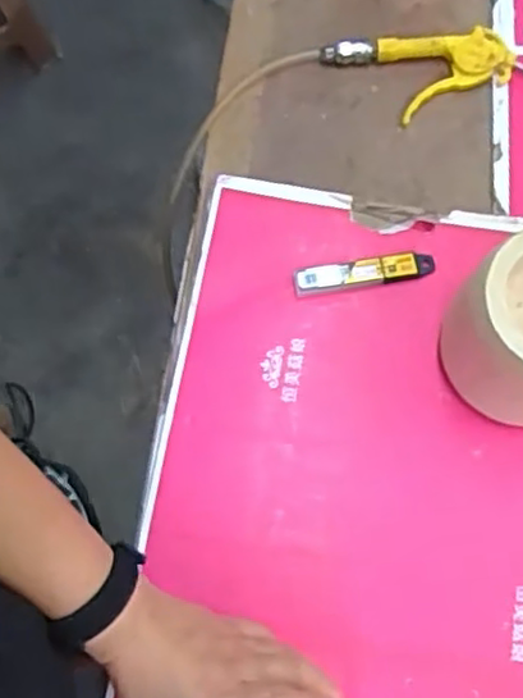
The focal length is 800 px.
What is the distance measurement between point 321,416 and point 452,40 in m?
0.403

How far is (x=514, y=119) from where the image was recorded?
78.6 cm

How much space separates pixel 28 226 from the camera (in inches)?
58.40

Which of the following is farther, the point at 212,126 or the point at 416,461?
the point at 212,126

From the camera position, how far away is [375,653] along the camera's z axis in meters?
0.645

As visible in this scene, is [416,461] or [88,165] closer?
[416,461]

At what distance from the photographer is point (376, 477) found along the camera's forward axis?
26.65 inches

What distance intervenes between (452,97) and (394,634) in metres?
0.509

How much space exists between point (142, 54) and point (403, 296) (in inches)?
45.07

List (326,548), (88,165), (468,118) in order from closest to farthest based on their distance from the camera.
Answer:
1. (326,548)
2. (468,118)
3. (88,165)

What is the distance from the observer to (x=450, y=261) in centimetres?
73.6

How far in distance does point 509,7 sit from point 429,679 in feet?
2.159

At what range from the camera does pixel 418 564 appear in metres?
0.659

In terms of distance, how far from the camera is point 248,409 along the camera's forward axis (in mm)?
695

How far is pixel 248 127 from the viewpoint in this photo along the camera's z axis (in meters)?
0.793

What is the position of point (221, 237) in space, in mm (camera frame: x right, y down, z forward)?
(-36, -103, 745)

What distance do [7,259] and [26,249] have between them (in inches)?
1.54

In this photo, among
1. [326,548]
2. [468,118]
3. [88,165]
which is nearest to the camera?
[326,548]

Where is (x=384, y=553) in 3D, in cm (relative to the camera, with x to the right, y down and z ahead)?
(10.3, 17.1, 66.3)

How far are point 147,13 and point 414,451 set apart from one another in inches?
51.52

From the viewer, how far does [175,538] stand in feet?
2.210

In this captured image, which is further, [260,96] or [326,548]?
[260,96]

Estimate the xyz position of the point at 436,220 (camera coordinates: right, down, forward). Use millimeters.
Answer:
(165, -120, 751)
